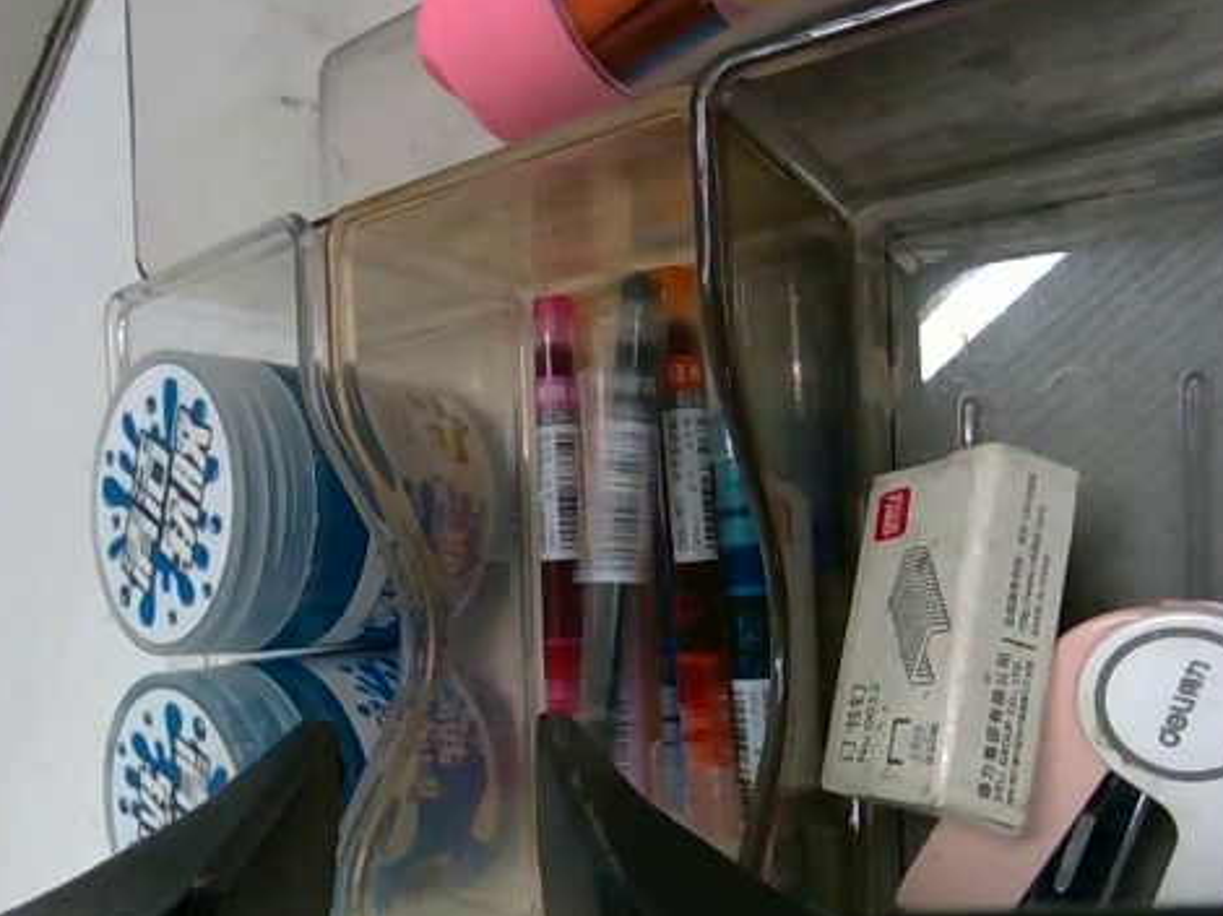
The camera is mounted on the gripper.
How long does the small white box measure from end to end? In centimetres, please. 5.4 centimeters
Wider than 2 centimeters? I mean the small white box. yes
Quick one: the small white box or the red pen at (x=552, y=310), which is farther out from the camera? the red pen
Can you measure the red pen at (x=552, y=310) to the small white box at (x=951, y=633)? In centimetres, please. 11.8 centimeters
